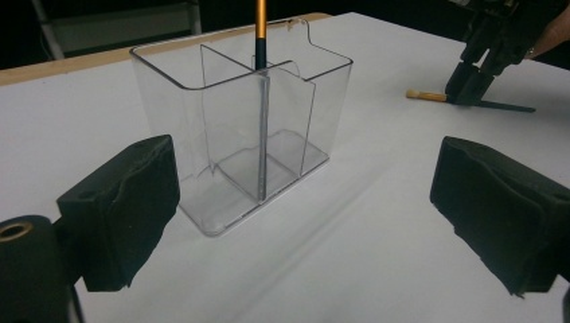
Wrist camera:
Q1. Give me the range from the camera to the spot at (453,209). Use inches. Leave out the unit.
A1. 3.3

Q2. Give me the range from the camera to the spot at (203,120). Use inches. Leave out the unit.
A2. 5.1

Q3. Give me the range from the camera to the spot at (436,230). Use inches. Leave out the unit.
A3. 7.9

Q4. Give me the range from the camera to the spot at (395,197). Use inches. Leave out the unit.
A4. 8.8

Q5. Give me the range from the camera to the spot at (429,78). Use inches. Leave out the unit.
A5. 16.3

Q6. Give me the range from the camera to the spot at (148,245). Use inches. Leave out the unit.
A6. 3.1

